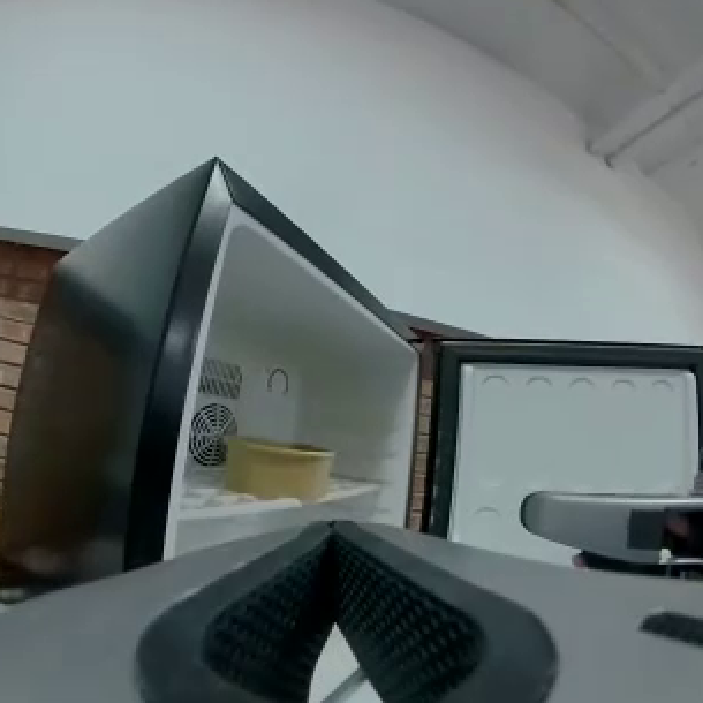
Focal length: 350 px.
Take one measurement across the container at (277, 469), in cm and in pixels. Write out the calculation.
Physical size ≈ 10.5 cm
Edges: (226, 464), (331, 479)
Size in pixels = √((331 - 226)² + (479 - 464)²) = 106 px
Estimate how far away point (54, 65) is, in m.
0.78
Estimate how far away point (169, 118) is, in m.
0.87
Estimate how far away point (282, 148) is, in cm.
95.4
